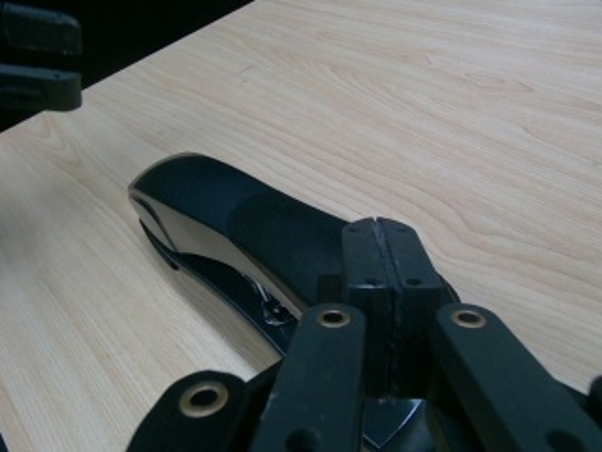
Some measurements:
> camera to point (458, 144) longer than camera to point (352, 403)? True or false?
True
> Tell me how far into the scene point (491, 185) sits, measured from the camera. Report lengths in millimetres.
Roughly 261 millimetres
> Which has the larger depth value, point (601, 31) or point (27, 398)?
Point (601, 31)
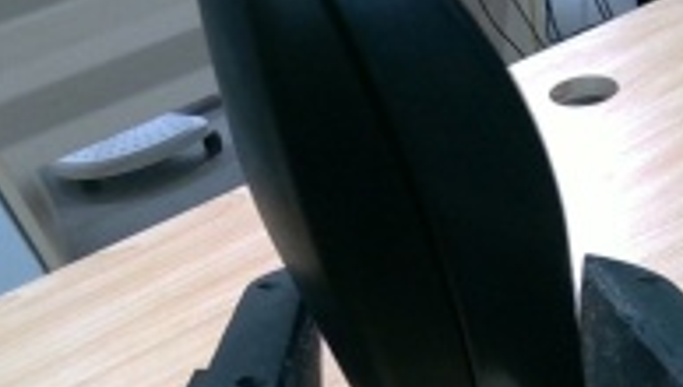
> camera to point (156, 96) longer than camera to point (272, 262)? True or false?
True
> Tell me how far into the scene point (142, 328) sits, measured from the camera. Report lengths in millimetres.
Roughly 451 millimetres
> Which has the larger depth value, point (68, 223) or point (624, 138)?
Point (68, 223)
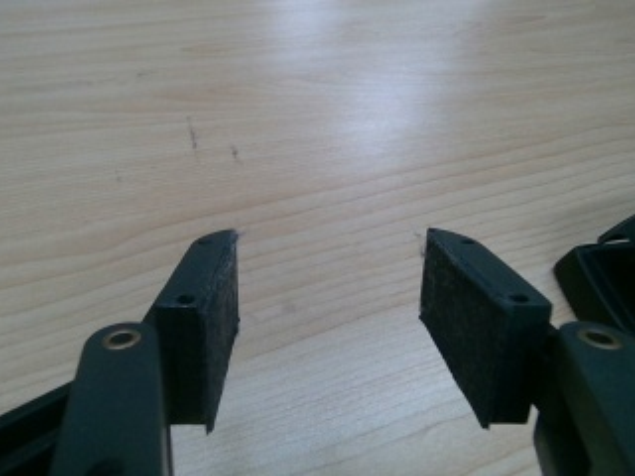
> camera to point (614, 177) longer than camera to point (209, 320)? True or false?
True
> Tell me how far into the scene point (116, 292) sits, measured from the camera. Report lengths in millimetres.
Roughly 179 millimetres
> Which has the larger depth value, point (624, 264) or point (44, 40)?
Point (44, 40)
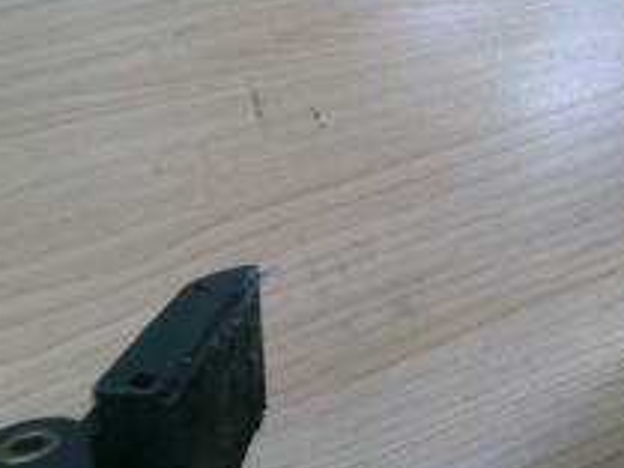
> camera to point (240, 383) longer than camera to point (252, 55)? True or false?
False
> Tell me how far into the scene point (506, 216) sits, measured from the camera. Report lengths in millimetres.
Roughly 206 millimetres
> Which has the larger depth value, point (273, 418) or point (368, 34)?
Point (368, 34)
